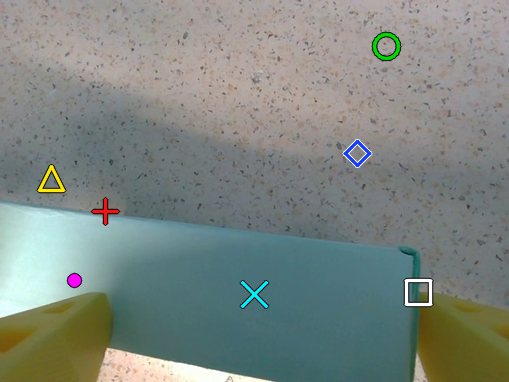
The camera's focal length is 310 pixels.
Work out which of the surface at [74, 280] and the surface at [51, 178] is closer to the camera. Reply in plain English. Of the surface at [74, 280] and the surface at [51, 178], nearest the camera position is the surface at [74, 280].
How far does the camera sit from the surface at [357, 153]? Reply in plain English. From the viewpoint of this photo, the surface at [357, 153] is 194 mm away.
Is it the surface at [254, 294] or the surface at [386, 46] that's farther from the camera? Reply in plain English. Of the surface at [254, 294] and the surface at [386, 46], the more distant from the viewpoint is the surface at [386, 46].
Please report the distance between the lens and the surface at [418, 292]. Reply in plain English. The camera is separated from the surface at [418, 292] by 85 mm.
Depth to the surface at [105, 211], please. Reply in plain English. From the lens, the surface at [105, 211] is about 213 mm away.
